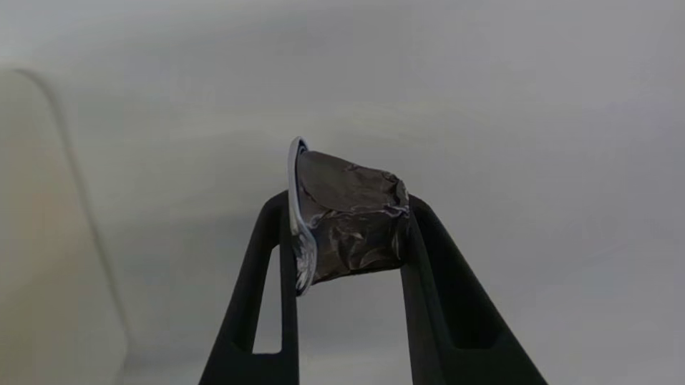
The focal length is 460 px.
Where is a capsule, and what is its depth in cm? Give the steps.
Location: (349, 225)
Edge pixels: (290, 219), (408, 216)
Apparent span = √((408 − 290)² + (219 − 216)²) = 118 px
Actual span ≈ 2.6 cm
Distance from the camera = focal length × actual span ÷ apparent span = 460 × 2.6 ÷ 118 = 10.1 cm
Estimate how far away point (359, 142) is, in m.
0.148
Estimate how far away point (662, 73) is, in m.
0.141
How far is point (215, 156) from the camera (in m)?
0.150
